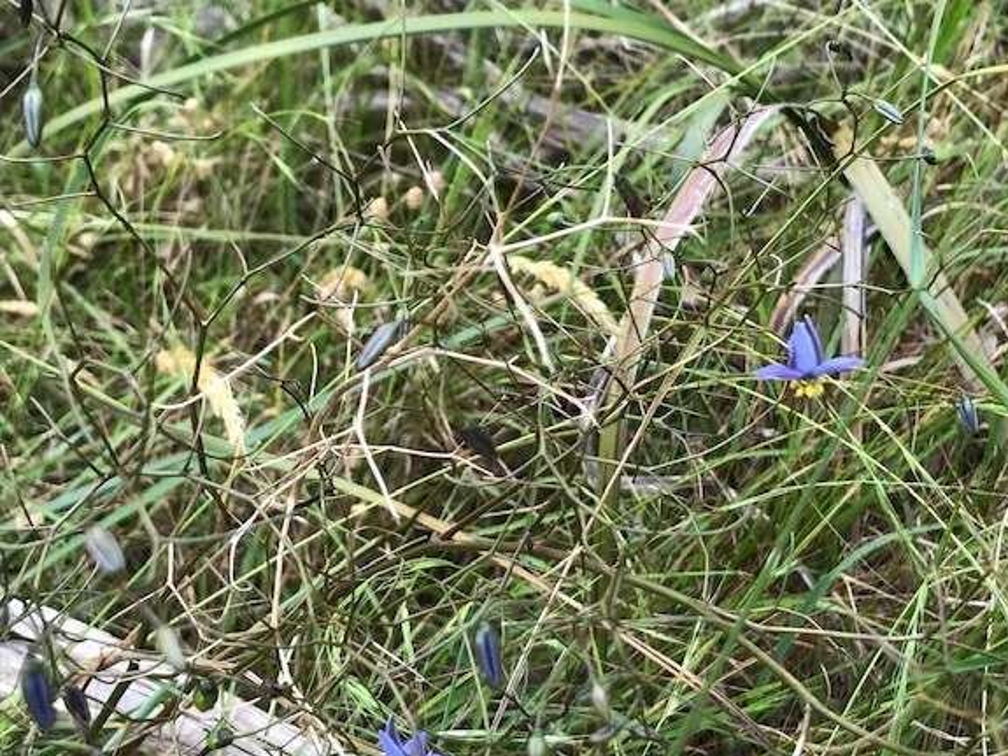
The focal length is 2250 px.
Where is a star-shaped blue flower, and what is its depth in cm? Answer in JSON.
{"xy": [807, 362], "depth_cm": 38.0}
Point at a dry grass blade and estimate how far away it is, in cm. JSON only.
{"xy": [949, 313], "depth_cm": 44.0}
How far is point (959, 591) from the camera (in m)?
0.407
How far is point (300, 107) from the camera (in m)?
0.532
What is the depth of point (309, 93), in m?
0.545
